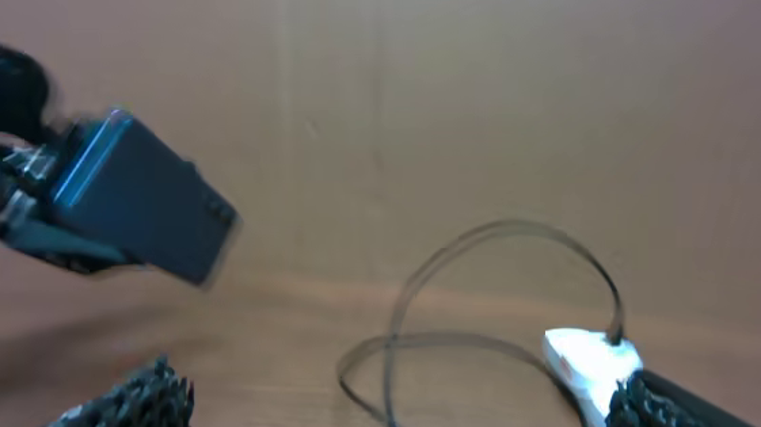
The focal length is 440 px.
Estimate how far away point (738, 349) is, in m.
0.524
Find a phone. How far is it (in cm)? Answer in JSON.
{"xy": [144, 198], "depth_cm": 31.1}
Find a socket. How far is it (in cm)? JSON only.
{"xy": [588, 362], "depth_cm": 39.9}
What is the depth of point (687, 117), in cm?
52.5
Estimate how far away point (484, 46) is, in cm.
54.7
